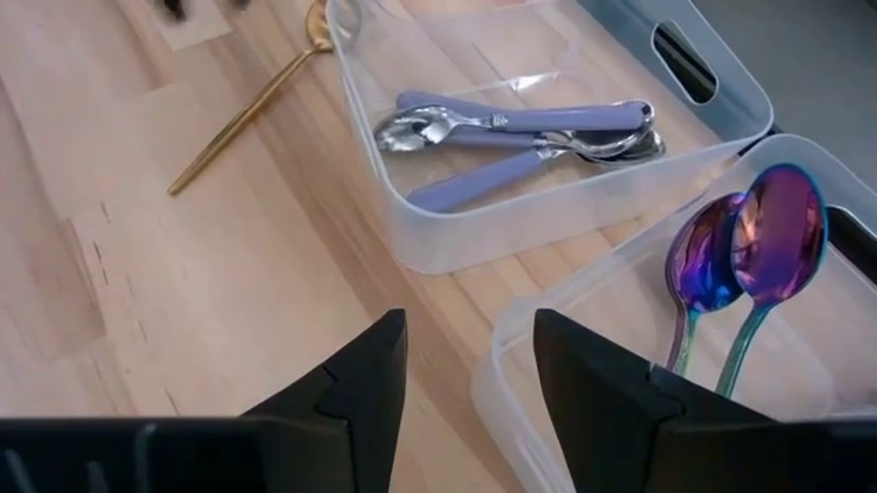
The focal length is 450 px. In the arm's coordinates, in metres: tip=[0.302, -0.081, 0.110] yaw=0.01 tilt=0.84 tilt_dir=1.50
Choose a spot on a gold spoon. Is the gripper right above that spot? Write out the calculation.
Gold spoon: pixel (311, 26)
Going straight down, the gripper lands at: (435, 398)
Gap right in the picture ≈ -0.087 m
Gap up in the picture ≈ 0.234 m
Picture right, in the arm's axes = (cos(yaw), sin(yaw)) = (cos(0.01), sin(0.01)) = (1.000, 0.010)
Picture up, in the arm's axes = (-sin(yaw), cos(yaw)) = (-0.010, 1.000)
Move = gap right × picture right + gap up × picture up = -0.087 × (1.000, 0.010) + 0.234 × (-0.010, 1.000) = (-0.089, 0.233) m
Goal = tip + move = (0.302, -0.081) + (-0.089, 0.233) = (0.213, 0.152) m
Distance to move = √((-0.089)² + 0.233²) = 0.249 m
Lined up (within 0.02 m)? 0.249 ≥ 0.02, so no
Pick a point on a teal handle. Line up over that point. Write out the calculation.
Teal handle: pixel (759, 312)
Going straight down, the gripper lands at: (435, 398)
Gap right in the picture ≈ 0.151 m
Gap up in the picture ≈ 0.035 m
Picture right, in the arm's axes = (cos(yaw), sin(yaw)) = (cos(0.01), sin(0.01)) = (1.000, 0.010)
Picture up, in the arm's axes = (-sin(yaw), cos(yaw)) = (-0.010, 1.000)
Move = gap right × picture right + gap up × picture up = 0.151 × (1.000, 0.010) + 0.035 × (-0.010, 1.000) = (0.151, 0.037) m
Goal = tip + move = (0.302, -0.081) + (0.151, 0.037) = (0.453, -0.044) m
Distance to move = √(0.151² + 0.037²) = 0.155 m
Lined up to begin with (within 0.02 m)? 0.155 ≥ 0.02, so no
